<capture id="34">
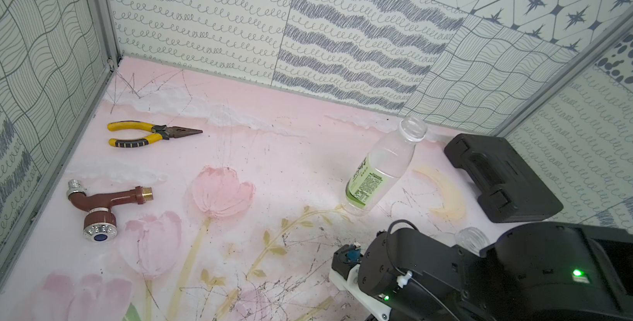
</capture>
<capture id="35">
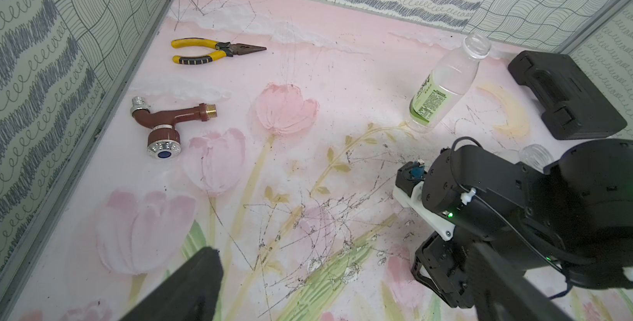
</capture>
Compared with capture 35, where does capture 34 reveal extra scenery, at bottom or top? Top.
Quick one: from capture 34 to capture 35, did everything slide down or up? Up.
